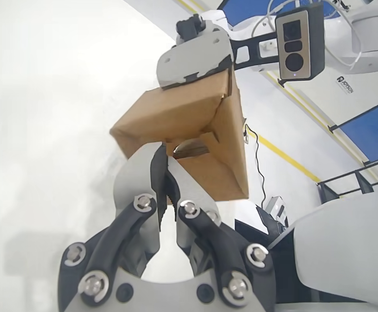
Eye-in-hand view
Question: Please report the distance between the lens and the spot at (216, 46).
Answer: That's 13.8 centimeters.

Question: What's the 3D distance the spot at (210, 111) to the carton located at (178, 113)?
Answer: About 2.1 centimeters, straight-line.

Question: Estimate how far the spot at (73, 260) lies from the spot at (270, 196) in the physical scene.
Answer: They're about 174.3 centimeters apart.

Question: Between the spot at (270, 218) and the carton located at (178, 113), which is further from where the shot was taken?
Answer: The spot at (270, 218) is the more distant one.

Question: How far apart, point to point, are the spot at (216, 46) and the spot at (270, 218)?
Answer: I get 89.6 centimeters.

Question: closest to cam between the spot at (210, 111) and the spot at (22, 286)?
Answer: The spot at (210, 111) sits closer.

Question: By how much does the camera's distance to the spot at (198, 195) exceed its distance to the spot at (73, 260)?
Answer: My estimate is 3.6 centimeters.

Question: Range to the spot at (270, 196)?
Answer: Approximately 162.5 centimeters.

